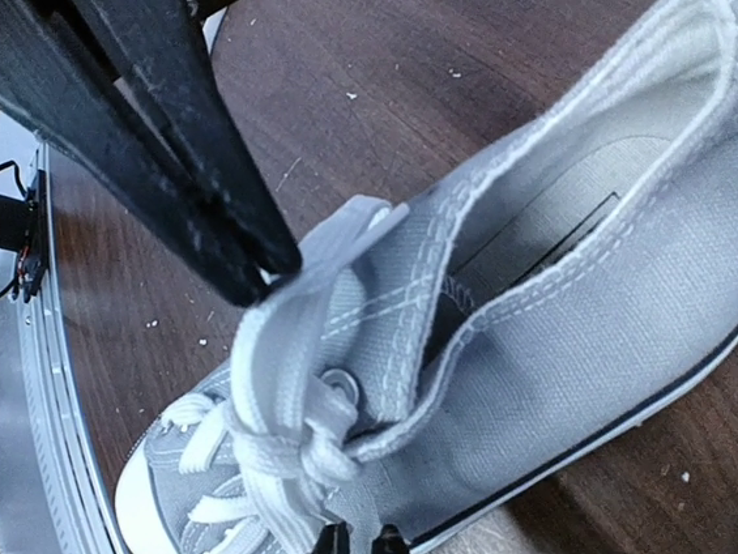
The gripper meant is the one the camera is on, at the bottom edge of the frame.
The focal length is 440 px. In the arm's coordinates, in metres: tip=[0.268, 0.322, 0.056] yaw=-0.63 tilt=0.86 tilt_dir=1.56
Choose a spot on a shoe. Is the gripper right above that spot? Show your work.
Shoe: pixel (466, 335)
Spot straight below the gripper: (374, 535)
Error right in the picture ≈ 0.028 m
Error up in the picture ≈ 0.045 m
Picture right, in the arm's axes = (cos(yaw), sin(yaw)) = (cos(-0.63), sin(-0.63)) = (0.808, -0.589)
Picture up, in the arm's axes = (-sin(yaw), cos(yaw)) = (0.589, 0.808)
Move = error right × picture right + error up × picture up = 0.028 × (0.808, -0.589) + 0.045 × (0.589, 0.808) = (0.049, 0.020) m
Target = tip + move = (0.268, 0.322) + (0.049, 0.020) = (0.317, 0.342) m
Distance to move = √(0.049² + 0.020²) = 0.053 m
Lined up (within 0.02 m)? 0.053 ≥ 0.02, so no
